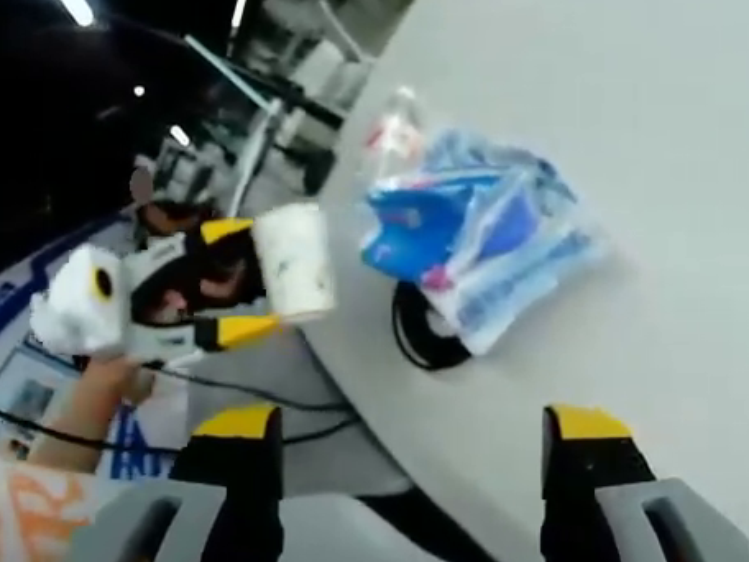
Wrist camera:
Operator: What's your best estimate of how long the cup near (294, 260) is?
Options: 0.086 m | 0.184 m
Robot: 0.086 m
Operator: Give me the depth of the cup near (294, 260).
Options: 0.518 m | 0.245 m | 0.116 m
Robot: 0.245 m
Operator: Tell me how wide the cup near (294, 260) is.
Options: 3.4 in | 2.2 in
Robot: 2.2 in
